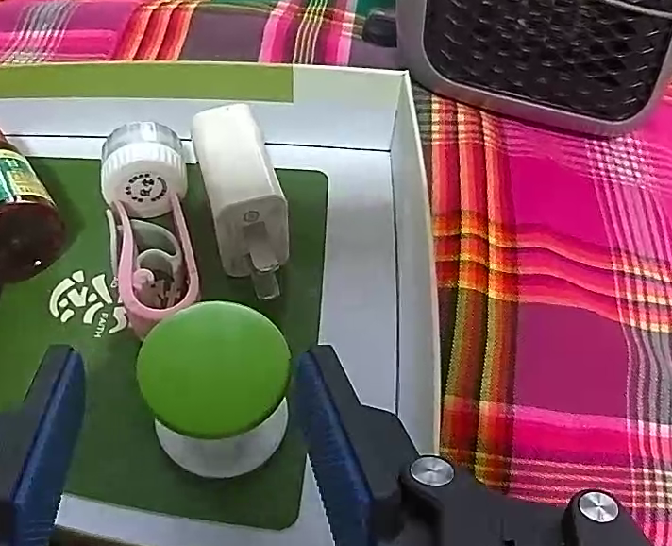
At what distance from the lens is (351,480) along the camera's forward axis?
8.5 cm

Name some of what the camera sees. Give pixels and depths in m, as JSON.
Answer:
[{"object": "green-capped white knob", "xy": [215, 400], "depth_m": 0.117}, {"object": "white charger", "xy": [242, 201], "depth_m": 0.145}]

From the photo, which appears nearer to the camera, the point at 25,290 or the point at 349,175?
the point at 25,290

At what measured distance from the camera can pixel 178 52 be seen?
0.238m

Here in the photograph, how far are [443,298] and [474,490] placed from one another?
0.094m

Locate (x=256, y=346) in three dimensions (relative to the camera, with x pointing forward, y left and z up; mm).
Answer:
(124, 17, -16)

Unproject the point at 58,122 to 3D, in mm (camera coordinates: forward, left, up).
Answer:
(192, 102, 56)

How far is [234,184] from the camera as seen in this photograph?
148mm

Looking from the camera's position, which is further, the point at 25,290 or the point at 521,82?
the point at 521,82

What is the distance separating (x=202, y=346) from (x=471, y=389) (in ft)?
0.252

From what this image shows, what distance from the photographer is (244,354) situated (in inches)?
4.84

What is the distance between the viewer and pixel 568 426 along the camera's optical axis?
6.00 inches

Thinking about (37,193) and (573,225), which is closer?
(37,193)

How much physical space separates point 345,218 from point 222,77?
6.1 cm

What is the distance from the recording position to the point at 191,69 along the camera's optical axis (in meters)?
0.177

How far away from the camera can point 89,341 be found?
0.153 metres

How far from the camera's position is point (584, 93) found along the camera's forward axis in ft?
0.648

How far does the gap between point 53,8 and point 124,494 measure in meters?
0.242
